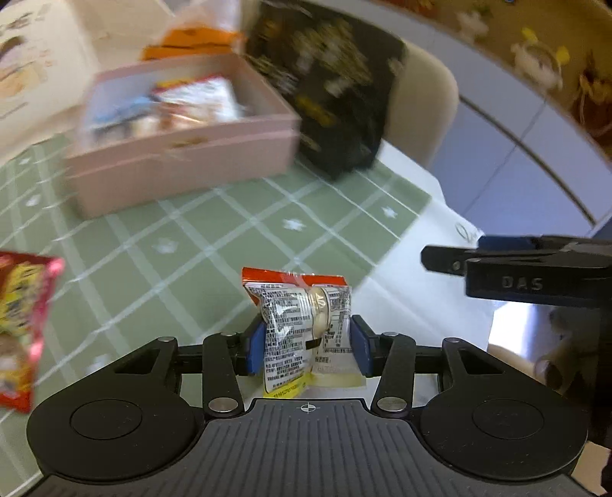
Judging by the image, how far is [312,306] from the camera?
0.453 feet

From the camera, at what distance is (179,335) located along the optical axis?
0.168 metres

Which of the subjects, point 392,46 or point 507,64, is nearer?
point 392,46

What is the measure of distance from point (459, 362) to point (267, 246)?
0.174 m

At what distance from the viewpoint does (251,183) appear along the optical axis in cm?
26.0

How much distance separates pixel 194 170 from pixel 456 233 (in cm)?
26.4

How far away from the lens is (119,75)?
0.243m

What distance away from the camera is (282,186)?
267mm

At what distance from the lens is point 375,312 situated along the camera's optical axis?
0.695ft

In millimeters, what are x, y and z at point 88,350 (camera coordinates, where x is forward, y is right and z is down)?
(142, -147, 66)

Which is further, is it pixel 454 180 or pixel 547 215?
pixel 454 180

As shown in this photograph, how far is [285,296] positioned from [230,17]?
1.337 feet

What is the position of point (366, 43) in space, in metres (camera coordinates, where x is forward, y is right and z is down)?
(0.197, 0.052, -0.182)

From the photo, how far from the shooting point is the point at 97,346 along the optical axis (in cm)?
14.5

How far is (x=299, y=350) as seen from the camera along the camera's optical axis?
0.133 metres

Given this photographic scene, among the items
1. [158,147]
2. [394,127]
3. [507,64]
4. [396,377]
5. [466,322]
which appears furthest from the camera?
[507,64]

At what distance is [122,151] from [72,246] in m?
0.093

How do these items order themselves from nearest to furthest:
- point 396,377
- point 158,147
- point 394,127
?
1. point 396,377
2. point 158,147
3. point 394,127

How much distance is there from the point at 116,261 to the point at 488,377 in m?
0.233

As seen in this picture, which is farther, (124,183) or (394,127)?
(394,127)

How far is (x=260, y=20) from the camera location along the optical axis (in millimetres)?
268

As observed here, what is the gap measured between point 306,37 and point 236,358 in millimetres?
292

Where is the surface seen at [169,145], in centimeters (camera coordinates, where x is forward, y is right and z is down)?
(18.5, -10.3, -7.9)
